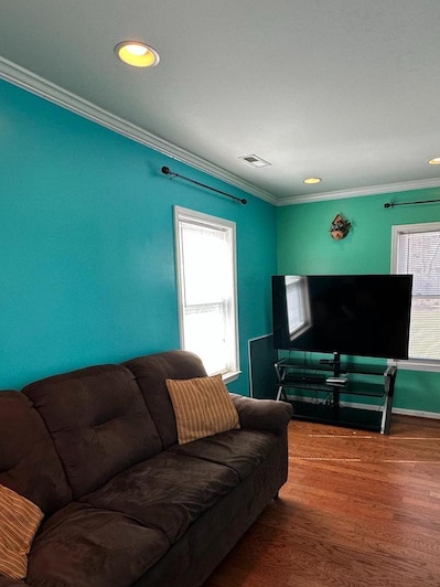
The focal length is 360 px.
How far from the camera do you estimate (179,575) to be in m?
1.39

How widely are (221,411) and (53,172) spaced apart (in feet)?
5.57

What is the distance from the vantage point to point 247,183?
392 centimetres

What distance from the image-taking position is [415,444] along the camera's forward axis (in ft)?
9.98

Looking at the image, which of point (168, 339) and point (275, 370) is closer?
point (168, 339)

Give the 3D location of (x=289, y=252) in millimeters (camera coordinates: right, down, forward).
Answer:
(874, -463, 4495)

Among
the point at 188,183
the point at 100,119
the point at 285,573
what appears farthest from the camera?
the point at 188,183

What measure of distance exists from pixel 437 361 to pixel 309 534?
2562 millimetres

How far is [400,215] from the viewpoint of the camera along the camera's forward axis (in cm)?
384

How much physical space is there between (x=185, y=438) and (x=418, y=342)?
2.85 m

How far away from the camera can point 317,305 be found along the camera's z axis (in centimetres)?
380

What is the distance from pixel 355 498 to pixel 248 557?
2.99ft

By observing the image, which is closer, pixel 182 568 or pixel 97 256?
pixel 182 568

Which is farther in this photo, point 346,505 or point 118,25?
point 346,505

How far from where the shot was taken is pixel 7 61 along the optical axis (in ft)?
6.54

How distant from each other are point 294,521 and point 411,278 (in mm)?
2405

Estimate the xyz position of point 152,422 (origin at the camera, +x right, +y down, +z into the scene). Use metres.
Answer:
(-0.40, 0.80, 2.18)

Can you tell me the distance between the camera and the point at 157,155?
2.89m

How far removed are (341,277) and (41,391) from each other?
285 centimetres

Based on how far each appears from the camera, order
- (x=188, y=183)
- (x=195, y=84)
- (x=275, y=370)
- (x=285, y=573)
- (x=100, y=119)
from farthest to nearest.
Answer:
(x=275, y=370) > (x=188, y=183) > (x=100, y=119) > (x=195, y=84) > (x=285, y=573)

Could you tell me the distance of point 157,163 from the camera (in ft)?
9.48

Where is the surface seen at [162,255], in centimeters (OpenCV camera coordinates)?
(-41, -26, 290)

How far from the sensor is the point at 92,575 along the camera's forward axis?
1.13 meters
